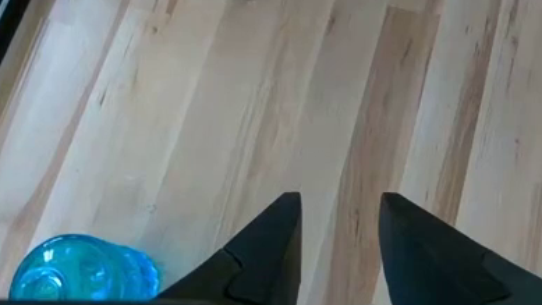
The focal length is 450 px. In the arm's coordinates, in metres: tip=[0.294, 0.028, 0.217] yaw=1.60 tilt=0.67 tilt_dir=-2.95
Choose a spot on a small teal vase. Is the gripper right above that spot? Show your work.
Small teal vase: pixel (84, 270)
Going straight down, the gripper lands at: (360, 256)
Gap right in the picture ≈ -0.160 m
Gap up in the picture ≈ -0.010 m
Picture right, in the arm's axes = (cos(yaw), sin(yaw)) = (cos(1.60), sin(1.60)) = (-0.029, 1.000)
Picture up, in the arm's axes = (-sin(yaw), cos(yaw)) = (-1.000, -0.029)
Move = gap right · picture right + gap up · picture up = -0.160 · (-0.029, 1.000) + (-0.010) · (-1.000, -0.029) = (0.015, -0.160) m
New position = tip + move = (0.294, 0.028) + (0.015, -0.160) = (0.309, -0.132) m
Length of the move = √(0.015² + (-0.160)²) = 0.161 m
Lined up (within 0.02 m)? 0.161 ≥ 0.02, so no
